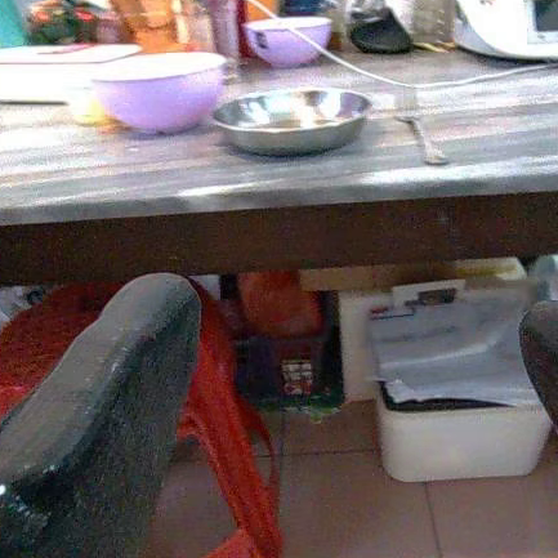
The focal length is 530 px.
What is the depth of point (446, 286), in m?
0.980
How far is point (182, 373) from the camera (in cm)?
9.3
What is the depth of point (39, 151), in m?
0.518
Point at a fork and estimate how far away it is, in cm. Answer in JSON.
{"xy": [410, 106], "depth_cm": 58.7}
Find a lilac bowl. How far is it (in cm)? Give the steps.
Location: (160, 93)
Edge pixels: (96, 96), (220, 90)
Size in the image = √((220 - 96)² + (96 - 90)²) = 124 px
Real size ≈ 11.9 cm
Depth = focal length · real size / size in the image = 530 · 11.9 / 124 = 50.9 cm
